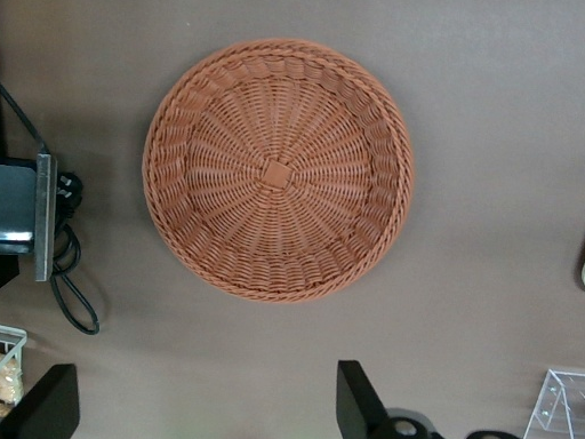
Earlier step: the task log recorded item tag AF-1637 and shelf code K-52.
Query: Checking: how far is the round reddish-brown wicker basket near (278,170) from my camera right now (meters)?
Result: Roughly 0.515 metres
Query: So how far away from us is the surface at (213,255) in this picture (meters)?
Result: Roughly 0.536 metres
Query: Depth estimate for the surface at (559,250), please. [meters]
Result: Roughly 0.563 metres
Query: Depth to the surface at (285,265), please. [meters]
Result: Roughly 0.551 metres
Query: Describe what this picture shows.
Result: A round reddish-brown wicker basket lies on a plain grey surface, with a device and black cable at the left, a white container and a clear object at the lower edges, and black gripper parts at the bottom.
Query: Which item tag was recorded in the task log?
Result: The recorded item tag was AF-1637.
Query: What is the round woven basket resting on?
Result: A plain grey surface
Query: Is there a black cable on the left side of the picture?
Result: Yes, there is
